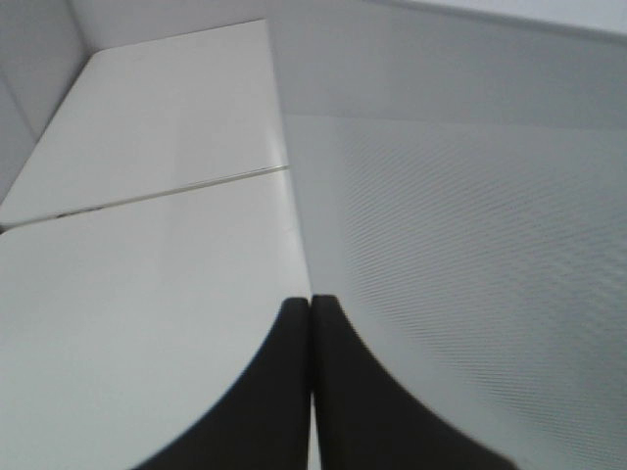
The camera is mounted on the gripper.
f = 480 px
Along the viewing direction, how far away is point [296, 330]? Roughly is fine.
Roughly 4 inches.

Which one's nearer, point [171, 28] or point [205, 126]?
Point [205, 126].

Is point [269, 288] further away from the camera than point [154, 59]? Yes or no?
No.

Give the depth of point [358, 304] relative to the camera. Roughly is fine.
Roughly 12 inches.

